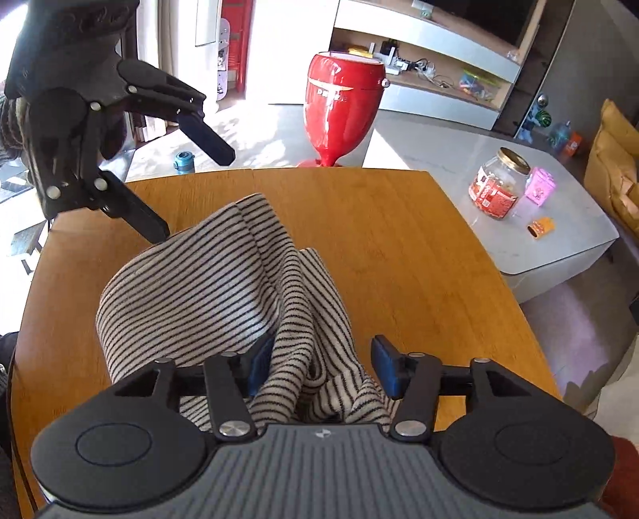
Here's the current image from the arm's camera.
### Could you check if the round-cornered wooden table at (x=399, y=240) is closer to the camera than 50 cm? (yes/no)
yes

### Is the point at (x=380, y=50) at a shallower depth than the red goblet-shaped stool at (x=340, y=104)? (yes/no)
no

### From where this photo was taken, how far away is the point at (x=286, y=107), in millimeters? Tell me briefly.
The point at (x=286, y=107) has a depth from the camera of 1587 mm.

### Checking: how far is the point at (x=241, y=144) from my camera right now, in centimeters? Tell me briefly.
The z-distance from the camera to the point at (x=241, y=144) is 126.1 cm.

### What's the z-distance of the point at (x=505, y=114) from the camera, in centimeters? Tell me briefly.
Relative to the camera, the point at (x=505, y=114) sits at a depth of 209.6 cm.

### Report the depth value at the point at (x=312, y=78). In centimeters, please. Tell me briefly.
The range from the camera to the point at (x=312, y=78) is 78.3 cm.

